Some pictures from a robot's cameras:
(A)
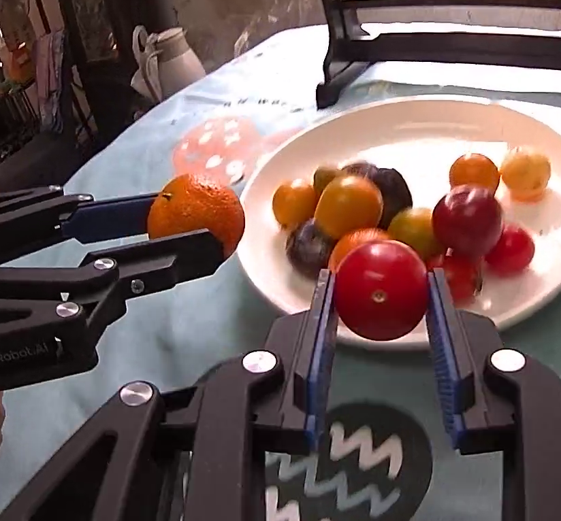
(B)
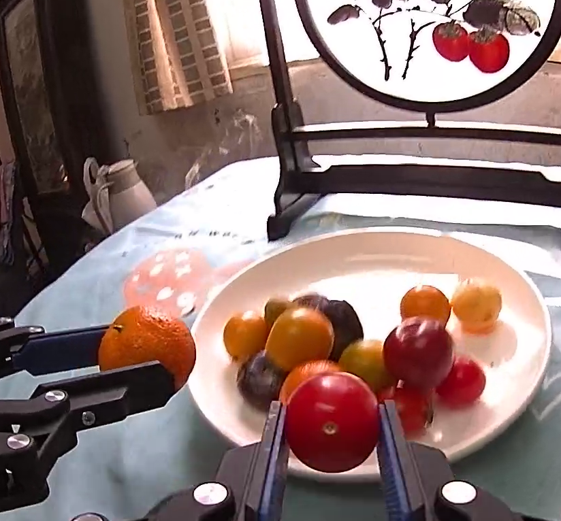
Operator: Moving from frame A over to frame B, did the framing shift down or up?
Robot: up
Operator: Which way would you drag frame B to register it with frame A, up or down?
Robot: up
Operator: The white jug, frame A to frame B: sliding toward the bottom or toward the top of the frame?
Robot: toward the bottom
